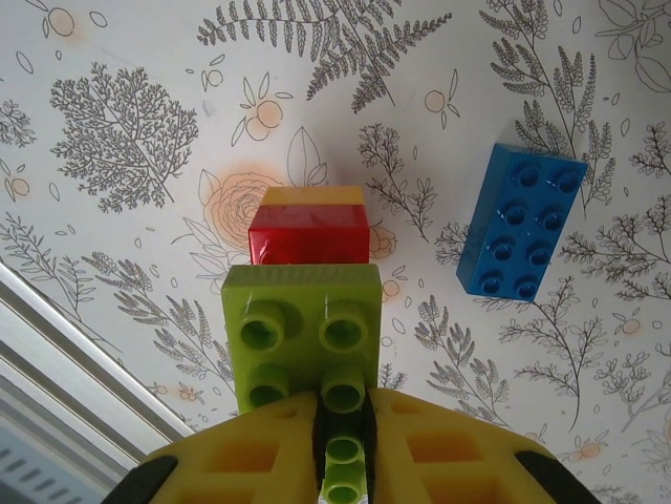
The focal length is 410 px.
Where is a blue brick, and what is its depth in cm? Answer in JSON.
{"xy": [529, 189], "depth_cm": 16.0}
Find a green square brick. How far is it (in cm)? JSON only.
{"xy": [301, 320], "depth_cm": 8.3}
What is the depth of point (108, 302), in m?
0.203
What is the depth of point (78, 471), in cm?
25.6
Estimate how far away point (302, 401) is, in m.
0.082
